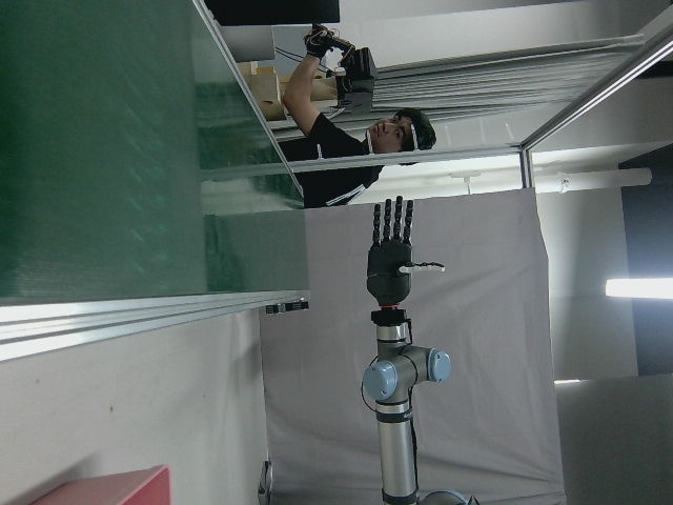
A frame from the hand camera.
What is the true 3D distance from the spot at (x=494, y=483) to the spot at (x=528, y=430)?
0.7 ft.
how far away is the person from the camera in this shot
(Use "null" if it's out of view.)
5.8 ft.
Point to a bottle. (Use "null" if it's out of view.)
null
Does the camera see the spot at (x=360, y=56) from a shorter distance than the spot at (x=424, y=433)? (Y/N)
N.
